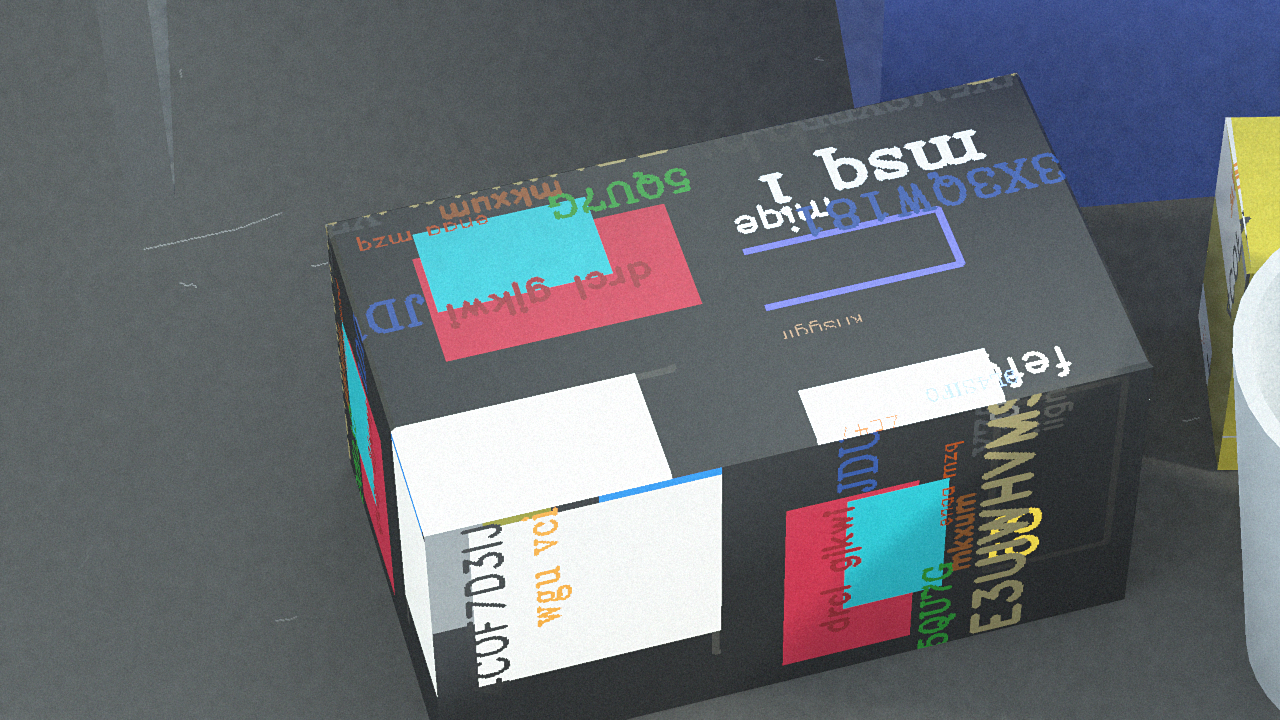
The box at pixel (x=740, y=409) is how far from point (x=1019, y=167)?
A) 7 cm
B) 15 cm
A
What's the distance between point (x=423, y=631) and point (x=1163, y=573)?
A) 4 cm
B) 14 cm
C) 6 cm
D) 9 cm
B
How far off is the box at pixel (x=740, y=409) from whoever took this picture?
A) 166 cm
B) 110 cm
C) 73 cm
C
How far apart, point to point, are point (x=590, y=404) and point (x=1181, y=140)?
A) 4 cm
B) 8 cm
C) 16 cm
C
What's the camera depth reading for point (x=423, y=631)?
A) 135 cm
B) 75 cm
B
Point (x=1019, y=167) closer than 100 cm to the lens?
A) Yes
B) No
A
